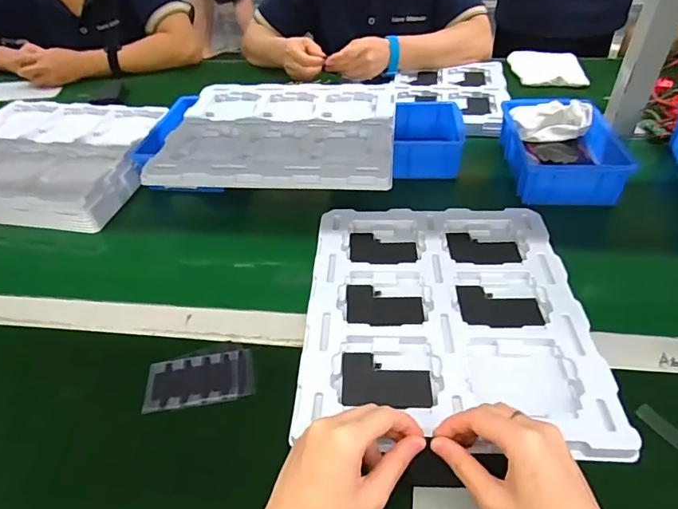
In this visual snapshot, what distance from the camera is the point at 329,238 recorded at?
562mm

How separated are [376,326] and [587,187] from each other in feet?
1.14

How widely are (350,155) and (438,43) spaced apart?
451 millimetres

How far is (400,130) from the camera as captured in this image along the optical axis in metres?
0.75

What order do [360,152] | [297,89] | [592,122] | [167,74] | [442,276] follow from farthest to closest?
[167,74] → [297,89] → [592,122] → [360,152] → [442,276]

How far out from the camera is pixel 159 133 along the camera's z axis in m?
0.70

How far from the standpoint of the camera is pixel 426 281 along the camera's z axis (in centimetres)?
50.0

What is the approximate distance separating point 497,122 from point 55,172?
669 millimetres

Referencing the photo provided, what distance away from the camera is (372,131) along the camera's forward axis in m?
0.65

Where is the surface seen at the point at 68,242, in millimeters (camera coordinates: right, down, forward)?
(-355, -15, 610)

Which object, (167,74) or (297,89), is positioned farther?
(167,74)

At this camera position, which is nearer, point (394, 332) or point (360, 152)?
point (394, 332)

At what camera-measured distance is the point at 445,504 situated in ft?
1.14

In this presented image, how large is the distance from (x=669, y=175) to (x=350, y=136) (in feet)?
1.59

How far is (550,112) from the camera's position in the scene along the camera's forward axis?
0.68m

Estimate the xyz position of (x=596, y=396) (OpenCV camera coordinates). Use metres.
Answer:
(0.217, 0.120, 0.389)

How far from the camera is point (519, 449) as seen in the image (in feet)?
0.93

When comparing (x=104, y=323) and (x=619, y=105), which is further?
(x=619, y=105)

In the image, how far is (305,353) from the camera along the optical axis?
0.44 m

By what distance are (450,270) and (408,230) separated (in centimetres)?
8.7

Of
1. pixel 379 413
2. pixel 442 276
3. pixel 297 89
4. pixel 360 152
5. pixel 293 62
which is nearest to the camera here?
pixel 379 413

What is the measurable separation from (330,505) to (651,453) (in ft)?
0.89

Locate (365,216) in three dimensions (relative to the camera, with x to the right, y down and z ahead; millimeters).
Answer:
(34, -49, 592)
